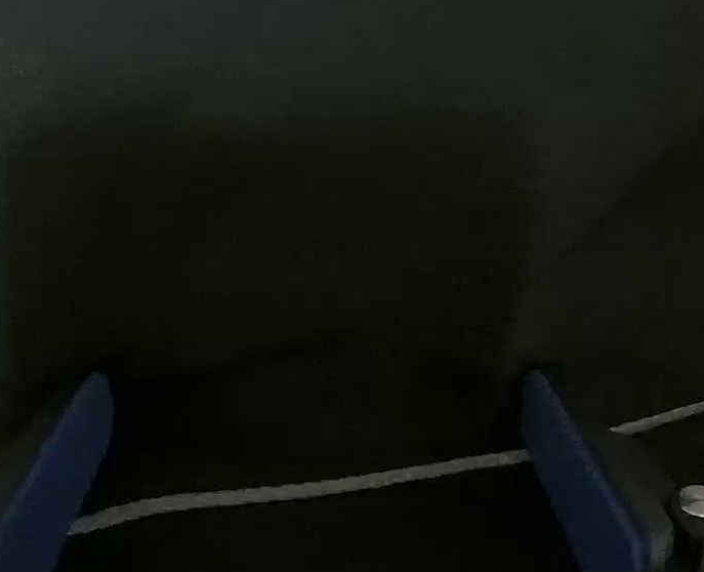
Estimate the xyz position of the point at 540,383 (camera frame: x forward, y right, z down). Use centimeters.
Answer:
(10.8, 3.3, 1.8)

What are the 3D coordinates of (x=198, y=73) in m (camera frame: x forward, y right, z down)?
(0.100, -0.026, -0.036)

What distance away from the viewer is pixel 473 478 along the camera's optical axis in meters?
0.113

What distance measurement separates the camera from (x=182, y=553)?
10.2 cm

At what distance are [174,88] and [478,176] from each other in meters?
0.055

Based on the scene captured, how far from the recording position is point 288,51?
10.2cm

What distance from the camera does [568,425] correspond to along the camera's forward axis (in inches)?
3.82

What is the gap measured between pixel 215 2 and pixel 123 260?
0.158 feet

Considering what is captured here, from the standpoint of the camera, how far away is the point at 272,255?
0.106m

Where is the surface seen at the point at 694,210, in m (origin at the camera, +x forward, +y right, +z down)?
(0.118, 0.072, -0.014)

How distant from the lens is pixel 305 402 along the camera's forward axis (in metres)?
0.111

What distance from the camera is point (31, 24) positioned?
0.097m

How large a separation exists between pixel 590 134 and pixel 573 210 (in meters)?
0.015

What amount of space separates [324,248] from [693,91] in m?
0.085

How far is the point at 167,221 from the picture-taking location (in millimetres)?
103

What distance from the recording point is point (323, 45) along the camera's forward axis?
0.339 feet

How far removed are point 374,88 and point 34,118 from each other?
6.0 centimetres

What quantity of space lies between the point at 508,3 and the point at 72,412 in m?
0.107
